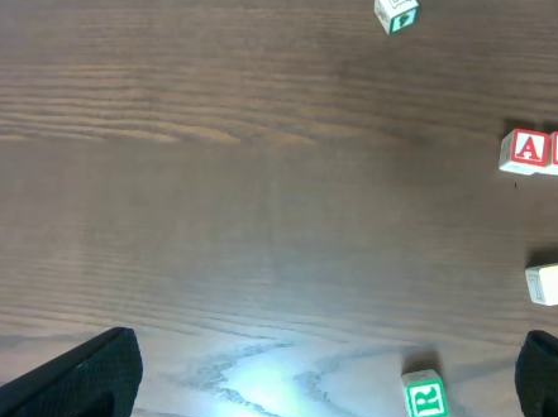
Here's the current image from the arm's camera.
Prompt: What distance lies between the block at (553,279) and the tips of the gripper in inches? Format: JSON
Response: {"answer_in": 11.7}

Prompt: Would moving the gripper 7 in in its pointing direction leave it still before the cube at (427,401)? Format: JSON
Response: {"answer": false}

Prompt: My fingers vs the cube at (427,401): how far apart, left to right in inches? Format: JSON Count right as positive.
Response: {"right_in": 3.1}

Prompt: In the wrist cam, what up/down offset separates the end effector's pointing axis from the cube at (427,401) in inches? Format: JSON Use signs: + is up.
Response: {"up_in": -8.0}

